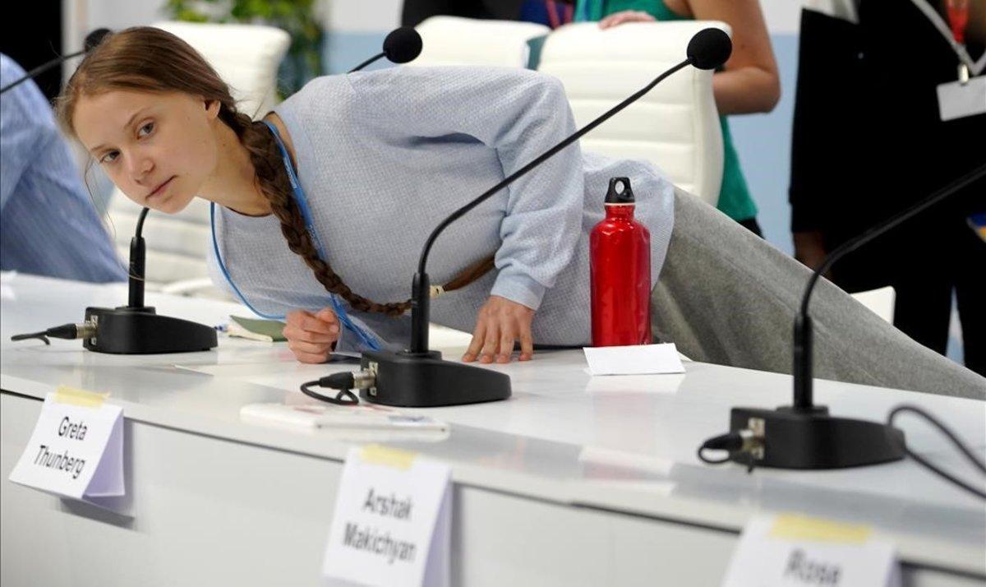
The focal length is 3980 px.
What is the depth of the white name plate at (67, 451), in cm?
423.8
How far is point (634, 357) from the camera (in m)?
4.401
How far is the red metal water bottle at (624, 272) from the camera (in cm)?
450.0
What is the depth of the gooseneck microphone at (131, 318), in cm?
462.7
